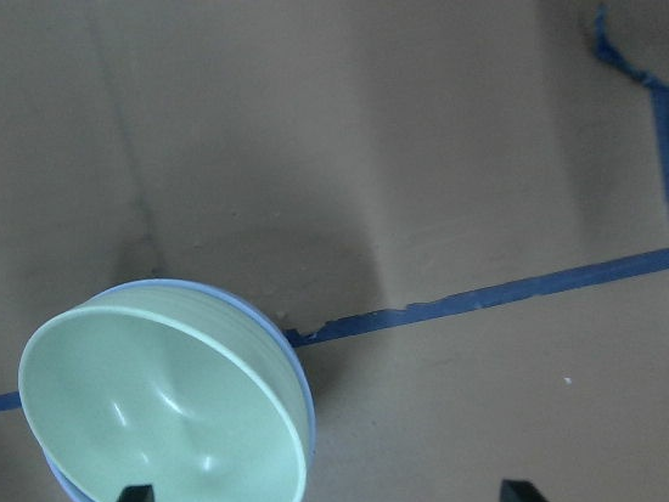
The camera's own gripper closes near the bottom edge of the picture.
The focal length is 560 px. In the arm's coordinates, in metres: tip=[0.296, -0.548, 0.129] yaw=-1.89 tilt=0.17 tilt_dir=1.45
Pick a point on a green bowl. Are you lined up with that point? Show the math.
Green bowl: at (162, 385)
Going straight down, the gripper lands at: (350, 368)
Gap right in the picture ≈ -0.098 m
Gap up in the picture ≈ -0.007 m
Picture right, in the arm's axes = (cos(yaw), sin(yaw)) = (cos(-1.89), sin(-1.89)) = (-0.314, -0.949)
Picture up, in the arm's axes = (-sin(yaw), cos(yaw)) = (0.949, -0.314)
Move = gap right × picture right + gap up × picture up = -0.098 × (-0.314, -0.949) + (-0.007) × (0.949, -0.314) = (0.024, 0.095) m
Target = tip + move = (0.296, -0.548) + (0.024, 0.095) = (0.320, -0.453) m
Length of the move = √(0.024² + 0.095²) = 0.098 m
Lined up (within 0.02 m)? 0.098 ≥ 0.02, so no
